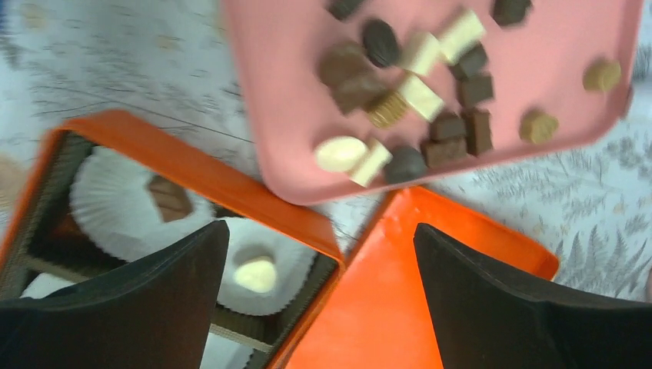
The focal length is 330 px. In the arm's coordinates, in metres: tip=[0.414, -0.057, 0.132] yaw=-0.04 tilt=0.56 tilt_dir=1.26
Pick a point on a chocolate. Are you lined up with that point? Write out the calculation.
Chocolate: at (379, 38)
Spot straight below the gripper: (299, 162)
Error right in the picture ~ 0.055 m
Error up in the picture ~ 0.089 m
Picture right, in the arm's axes = (cos(yaw), sin(yaw)) = (cos(-0.04), sin(-0.04)) = (0.999, -0.040)
Picture up, in the arm's axes = (-sin(yaw), cos(yaw)) = (0.040, 0.999)
Move = error right * picture right + error up * picture up = 0.055 * (0.999, -0.040) + 0.089 * (0.040, 0.999) = (0.059, 0.087) m
Goal = tip + move = (0.414, -0.057) + (0.059, 0.087) = (0.473, 0.030) m
Distance to move = sqrt(0.059**2 + 0.087**2) = 0.105 m
Lined up (within 0.02 m)? 0.105 >= 0.02, so no
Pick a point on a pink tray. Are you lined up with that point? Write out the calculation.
Pink tray: at (542, 53)
Spot straight below the gripper: (299, 162)
Error right in the picture ~ 0.195 m
Error up in the picture ~ 0.083 m
Picture right, in the arm's axes = (cos(yaw), sin(yaw)) = (cos(-0.04), sin(-0.04)) = (0.999, -0.040)
Picture up, in the arm's axes = (-sin(yaw), cos(yaw)) = (0.040, 0.999)
Move = error right * picture right + error up * picture up = 0.195 * (0.999, -0.040) + 0.083 * (0.040, 0.999) = (0.198, 0.075) m
Goal = tip + move = (0.414, -0.057) + (0.198, 0.075) = (0.612, 0.018) m
Distance to move = sqrt(0.198**2 + 0.075**2) = 0.212 m
Lined up (within 0.02 m)? 0.212 >= 0.02, so no
